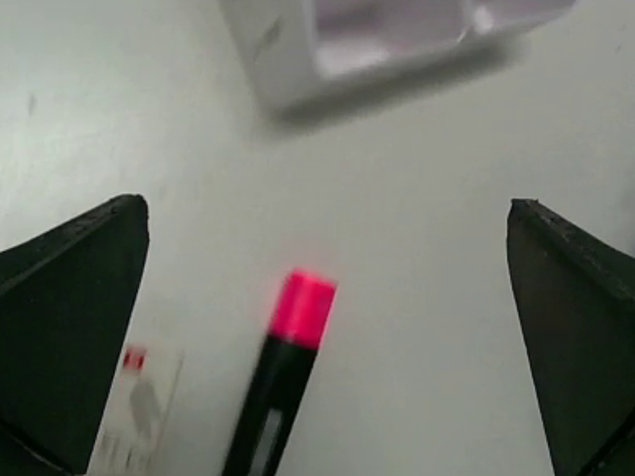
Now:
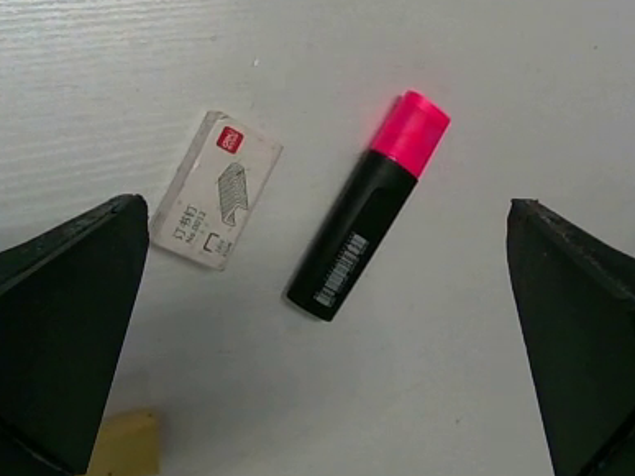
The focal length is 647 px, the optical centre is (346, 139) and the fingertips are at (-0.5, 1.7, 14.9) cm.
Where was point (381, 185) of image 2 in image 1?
[285, 361]
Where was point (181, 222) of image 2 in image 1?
[99, 450]
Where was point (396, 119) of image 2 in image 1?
[286, 298]
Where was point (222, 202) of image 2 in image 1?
[136, 420]
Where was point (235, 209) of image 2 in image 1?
[149, 423]
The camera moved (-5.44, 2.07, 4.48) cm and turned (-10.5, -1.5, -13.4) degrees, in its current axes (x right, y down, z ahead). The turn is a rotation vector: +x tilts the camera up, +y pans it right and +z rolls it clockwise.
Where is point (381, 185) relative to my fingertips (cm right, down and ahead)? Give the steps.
Match in image 1: (285, 361)
Lens distortion: small
Without the rotation = (285, 361) rotated by (10.5, 1.5, 13.4) degrees = (270, 219)
Shift in x = 270 − 381 = -111 px
Pixels from centre = 270 − 346 = -76 px
Depth = (focal length × move right − pixels from centre × move ahead) / shift = (647 × (-5.44) − (-76) × 4.48) / (-111) = (-3519.68 − (-340.48)) / (-111) = -3179.2 / (-111) = 28.6 cm
Right of the camera = (x − centre x) × depth / focal length = (381 − 346) × 28.6 / 647 = 1.5 cm
Down from the camera = (y − centre y) × depth / focal length = (185 − 139) × 28.6 / 647 = 2.0 cm
Offset = (right, down, depth) − fingertips = (1.5, 2.0, 28.6) − (-0.5, 1.7, 14.9) = (2.0, 0.3, 13.7) cm
Between the fingers? no
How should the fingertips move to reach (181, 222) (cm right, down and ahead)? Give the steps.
Match in image 1: (99, 450)
Lens distortion: small
Without the rotation = (99, 450) rotated by (10.5, 1.5, 13.4) degrees = (84, 256)
Shift in x = 84 − 181 = -97 px
Pixels from centre = 84 − 346 = -262 px
Depth = (focal length × move right − pixels from centre × move ahead) / shift = (647 × (-5.44) − (-262) × 4.48) / (-97) = (-3519.68 − (-1173.76)) / (-97) = -2345.92 / (-97) = 24.2 cm
Right of the camera = (x − centre x) × depth / focal length = (181 − 346) × 24.2 / 647 = -6.2 cm
Down from the camera = (y − centre y) × depth / focal length = (222 − 139) × 24.2 / 647 = 3.1 cm
Offset = (right, down, depth) − fingertips = (-6.2, 3.1, 24.2) − (-0.5, 1.7, 14.9) = (-5.7, 1.4, 9.3) cm
Between the fingers? no
